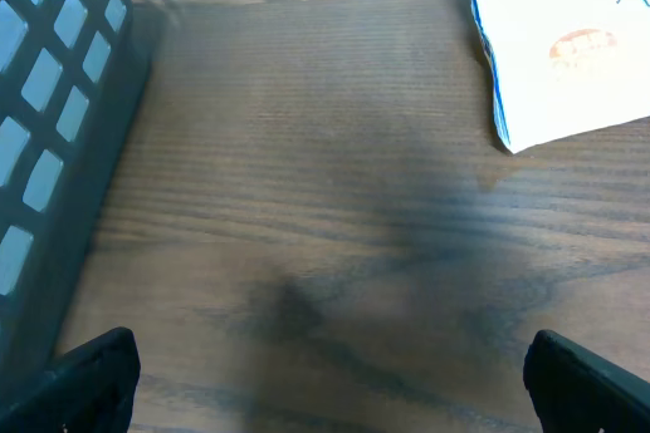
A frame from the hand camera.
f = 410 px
What's the distance between the gripper's fingertips and the grey basket at pixel 37,67? Answer in a sentence. The grey basket at pixel 37,67 sits 16.1cm from the gripper's fingertips.
